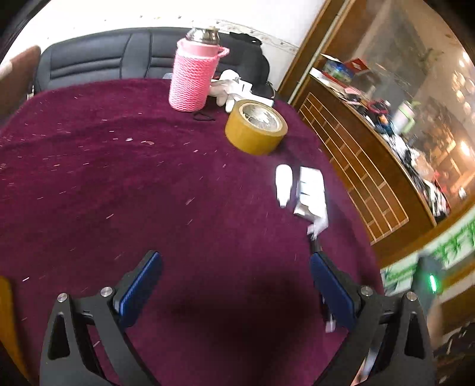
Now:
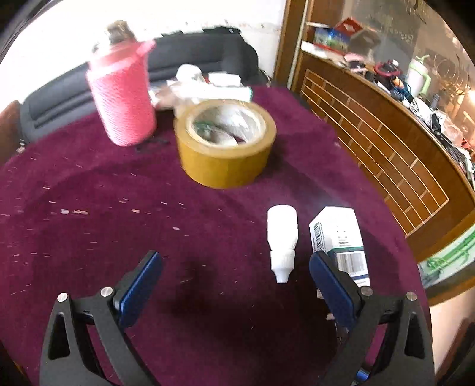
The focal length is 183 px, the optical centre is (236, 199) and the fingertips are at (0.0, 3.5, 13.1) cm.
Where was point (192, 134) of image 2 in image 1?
[242, 116]
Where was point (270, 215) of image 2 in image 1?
[279, 170]
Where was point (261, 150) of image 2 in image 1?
[279, 136]
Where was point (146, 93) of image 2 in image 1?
[209, 81]
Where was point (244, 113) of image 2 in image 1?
[269, 114]
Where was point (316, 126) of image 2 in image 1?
[308, 134]
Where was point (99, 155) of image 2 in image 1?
[158, 110]
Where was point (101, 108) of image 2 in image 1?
[174, 79]
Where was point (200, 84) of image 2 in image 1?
[240, 86]
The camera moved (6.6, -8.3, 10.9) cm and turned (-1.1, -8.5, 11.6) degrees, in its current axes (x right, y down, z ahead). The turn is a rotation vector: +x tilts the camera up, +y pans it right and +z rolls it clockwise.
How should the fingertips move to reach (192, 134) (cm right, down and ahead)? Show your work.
In image 1: (242, 116)
Lens distortion: small
With the camera's turn undone = (242, 116) rotated by (1.1, 8.5, -11.6) degrees = (252, 109)
Parallax in x = 252 − 192 = 60 px
Pixels from centre = 252 − 236 = 16 px
Depth = (focal length × move right − pixels from centre × move ahead) ÷ parallax = (183 × 6.6 − 16 × 10.9) ÷ 60 = (1207.8 − 174.4) ÷ 60 = 1033.4 ÷ 60 = 17.2 cm
Right of the camera ≈ -4.5 cm
Down from the camera ≈ -6.6 cm
Offset = (right, down, depth) − fingertips = (-4.5, -6.6, 17.2) − (0.0, 3.5, 13.1) = (-4.5, -10.1, 4.1) cm
Between the fingers? no
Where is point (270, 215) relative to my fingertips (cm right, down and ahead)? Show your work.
In image 1: (279, 170)
Lens distortion: small
With the camera's turn undone = (279, 170) rotated by (1.1, 8.5, -11.6) degrees = (301, 154)
Parallax in y = 154 − 215 = -61 px
Pixels from centre = 154 − 199 = -45 px
Depth = (focal length × move down − pixels from centre × move ahead) ÷ parallax = (183 × (-8.3) − (-45) × 10.9) ÷ (-61) = (-1518.9 − (-490.5)) ÷ (-61) = -1028.4 ÷ (-61) = 16.9 cm
Right of the camera = (x − centre x) × depth ÷ focal length = (270 − 236) × 16.9 ÷ 183 = 3.1 cm
Down from the camera = (y − centre y) × depth ÷ focal length = (215 − 199) × 16.9 ÷ 183 = 1.5 cm
Offset = (right, down, depth) − fingertips = (3.1, 1.5, 16.9) − (0.0, 3.5, 13.1) = (3.1, -2.0, 3.8) cm
Between the fingers? no
